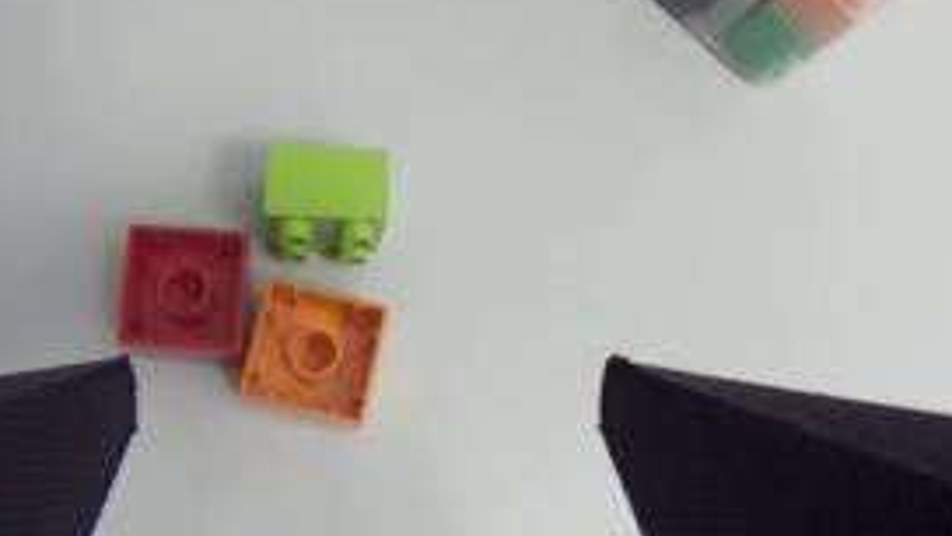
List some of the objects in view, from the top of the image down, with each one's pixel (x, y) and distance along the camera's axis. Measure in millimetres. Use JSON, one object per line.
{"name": "lime green toy block", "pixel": [334, 201], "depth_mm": 199}
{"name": "red toy block", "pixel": [183, 289], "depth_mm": 204}
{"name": "orange toy block", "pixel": [309, 352], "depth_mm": 198}

